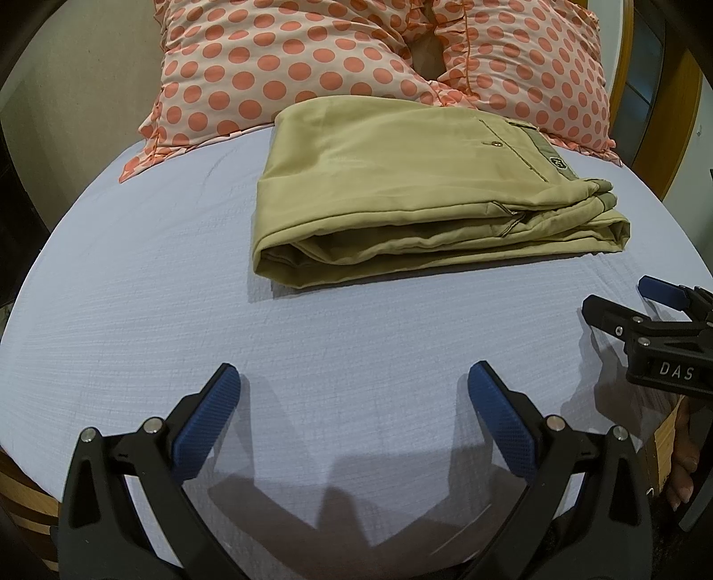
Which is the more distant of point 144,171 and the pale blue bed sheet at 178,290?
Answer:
point 144,171
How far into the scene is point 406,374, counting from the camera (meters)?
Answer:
approx. 0.118 m
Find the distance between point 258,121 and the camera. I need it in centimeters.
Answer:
approx. 28.5 cm
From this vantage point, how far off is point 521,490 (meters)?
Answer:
approx. 0.080 m
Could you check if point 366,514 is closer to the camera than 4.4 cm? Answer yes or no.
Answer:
no
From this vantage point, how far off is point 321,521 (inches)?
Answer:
approx. 3.1 in
